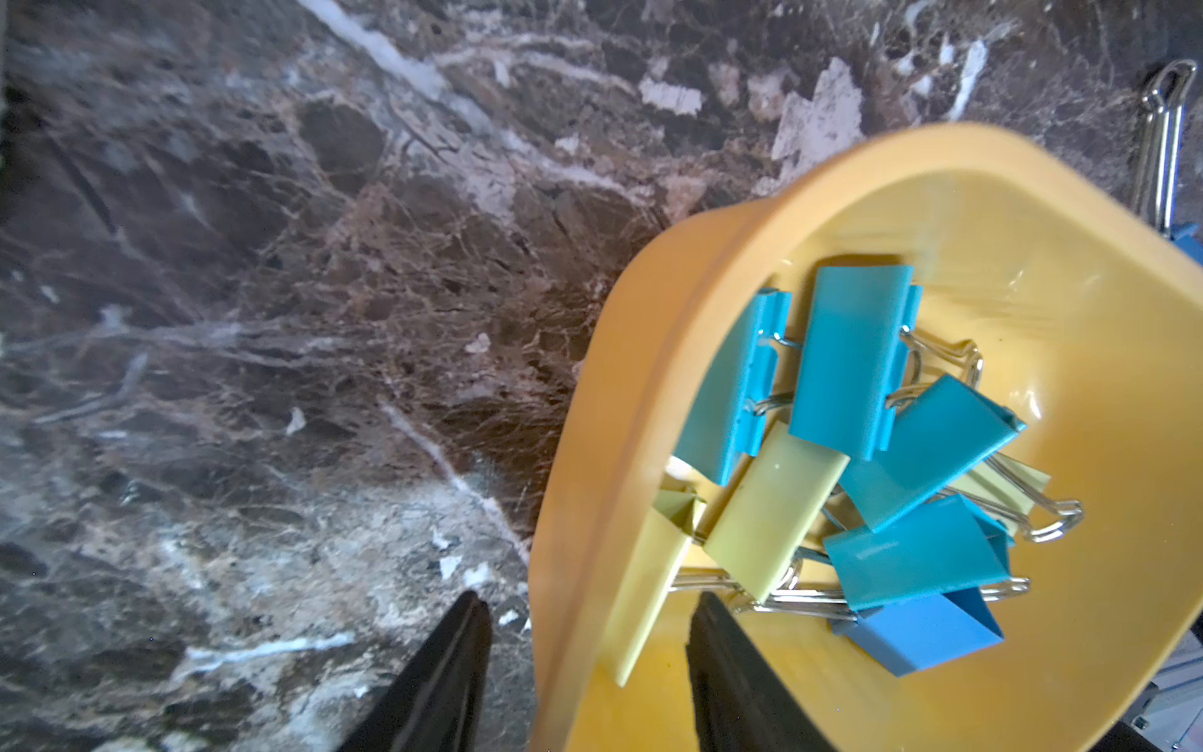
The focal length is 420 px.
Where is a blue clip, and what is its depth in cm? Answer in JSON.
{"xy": [724, 424], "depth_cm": 11.7}
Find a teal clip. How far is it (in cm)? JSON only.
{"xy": [954, 427], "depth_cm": 12.8}
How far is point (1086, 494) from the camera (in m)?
0.163
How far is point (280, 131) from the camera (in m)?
0.089
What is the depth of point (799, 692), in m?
0.162
